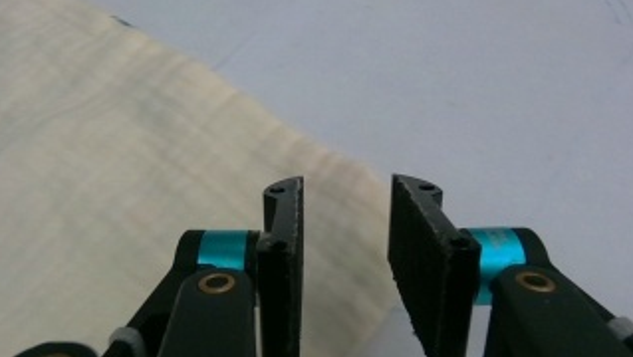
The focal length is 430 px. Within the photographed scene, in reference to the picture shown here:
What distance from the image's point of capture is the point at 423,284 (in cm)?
8.3

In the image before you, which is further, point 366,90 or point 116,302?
point 366,90

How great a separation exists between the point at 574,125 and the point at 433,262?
112 mm

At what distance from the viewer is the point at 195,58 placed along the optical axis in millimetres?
186

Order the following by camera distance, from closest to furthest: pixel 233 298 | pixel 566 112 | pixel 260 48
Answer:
pixel 233 298 < pixel 566 112 < pixel 260 48

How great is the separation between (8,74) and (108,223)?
0.323 ft

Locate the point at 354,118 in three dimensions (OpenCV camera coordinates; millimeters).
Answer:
(14, -23, 164)

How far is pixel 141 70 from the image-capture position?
0.605 ft

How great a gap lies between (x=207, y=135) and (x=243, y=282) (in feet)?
0.349

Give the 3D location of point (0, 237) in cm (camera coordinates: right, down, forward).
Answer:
(-11.1, 2.1, 14.6)

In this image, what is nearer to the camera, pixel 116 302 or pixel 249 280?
pixel 249 280

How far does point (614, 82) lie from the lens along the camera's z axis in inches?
6.56

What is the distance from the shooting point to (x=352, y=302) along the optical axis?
0.128 metres

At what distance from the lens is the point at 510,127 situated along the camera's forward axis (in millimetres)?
158

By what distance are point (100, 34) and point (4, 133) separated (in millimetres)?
61

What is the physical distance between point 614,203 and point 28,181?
0.205 meters

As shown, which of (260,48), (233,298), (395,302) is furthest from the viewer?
(260,48)

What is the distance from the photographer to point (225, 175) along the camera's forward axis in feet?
0.506

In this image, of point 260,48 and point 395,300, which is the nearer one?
point 395,300

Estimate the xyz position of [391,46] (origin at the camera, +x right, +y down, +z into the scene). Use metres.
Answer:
(0.031, -0.055, 0.183)

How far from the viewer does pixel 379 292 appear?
130mm

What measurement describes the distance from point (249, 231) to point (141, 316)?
24 millimetres

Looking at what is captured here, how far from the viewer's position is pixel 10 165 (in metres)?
0.162
